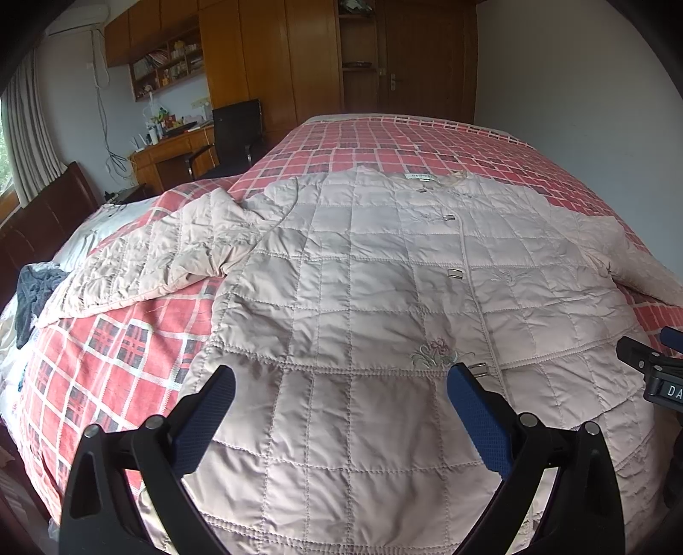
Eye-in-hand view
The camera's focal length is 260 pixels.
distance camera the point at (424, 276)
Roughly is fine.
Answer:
23 cm
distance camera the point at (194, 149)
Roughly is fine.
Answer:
200 cm
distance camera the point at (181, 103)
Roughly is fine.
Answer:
209 cm
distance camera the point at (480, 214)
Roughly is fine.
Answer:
31 cm
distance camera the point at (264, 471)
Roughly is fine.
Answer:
12 cm
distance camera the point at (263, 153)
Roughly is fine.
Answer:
182 cm
